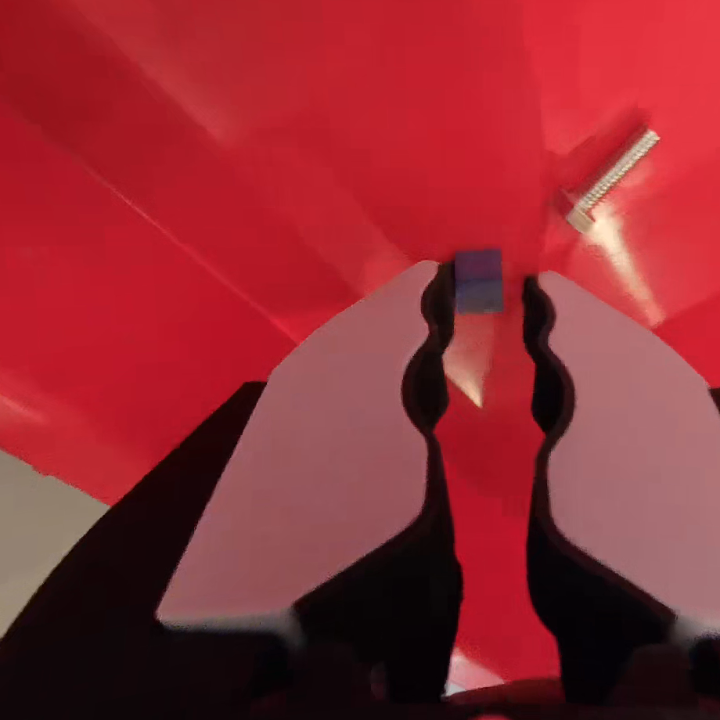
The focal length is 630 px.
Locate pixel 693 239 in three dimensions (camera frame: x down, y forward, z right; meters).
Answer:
(-0.027, 0.131, 0.076)

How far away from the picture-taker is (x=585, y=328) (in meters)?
0.100

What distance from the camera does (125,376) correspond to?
12.2 cm

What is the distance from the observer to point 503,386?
16.5 cm

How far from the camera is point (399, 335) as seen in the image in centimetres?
10.4

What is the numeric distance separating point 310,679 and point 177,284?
0.314ft

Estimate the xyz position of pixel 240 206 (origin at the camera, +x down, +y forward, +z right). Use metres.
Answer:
(-0.032, 0.137, -0.023)

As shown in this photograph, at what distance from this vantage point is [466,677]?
0.532ft

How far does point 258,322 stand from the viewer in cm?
15.3

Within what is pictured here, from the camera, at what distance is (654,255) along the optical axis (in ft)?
0.442

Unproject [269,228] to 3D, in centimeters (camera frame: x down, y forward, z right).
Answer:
(-2.8, 14.0, -1.8)

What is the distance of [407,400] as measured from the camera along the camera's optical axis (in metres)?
0.092

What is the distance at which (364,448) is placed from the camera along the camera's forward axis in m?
0.085
